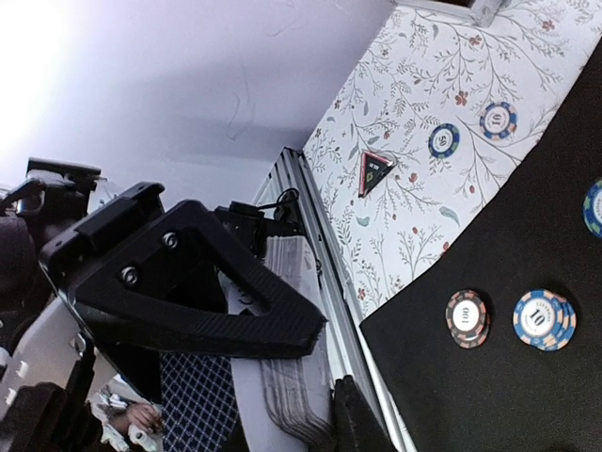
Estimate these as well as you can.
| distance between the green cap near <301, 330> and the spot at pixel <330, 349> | not visible |
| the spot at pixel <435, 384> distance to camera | 253 millimeters |
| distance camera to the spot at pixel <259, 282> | 98 millimeters |
